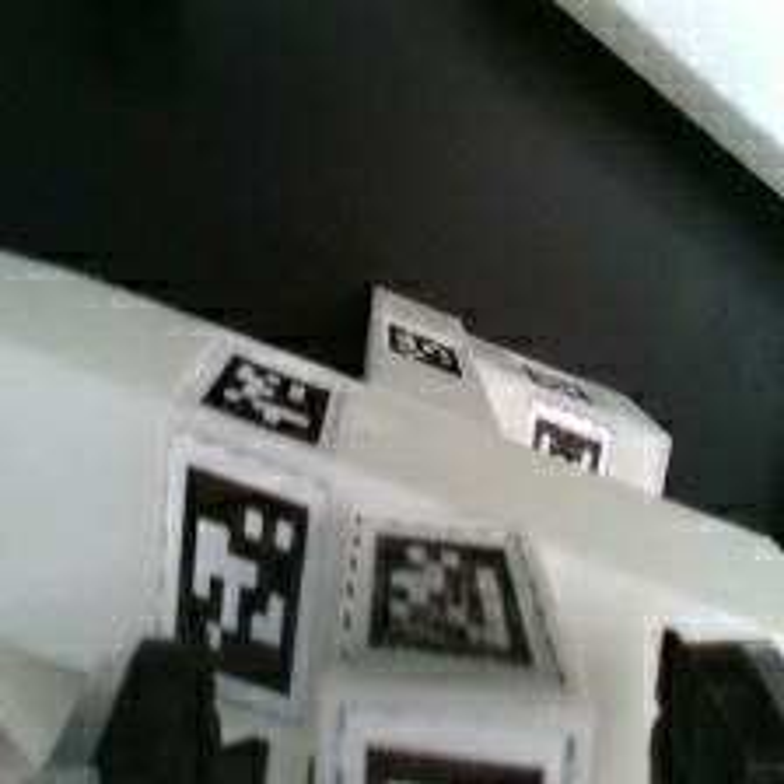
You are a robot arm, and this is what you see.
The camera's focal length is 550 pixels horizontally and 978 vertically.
Measured from the camera, the black-and-white tag at (243, 544) is 9.6 centimetres away.
The real width of the black-and-white tag at (243, 544) is roughly 2.5 centimetres.
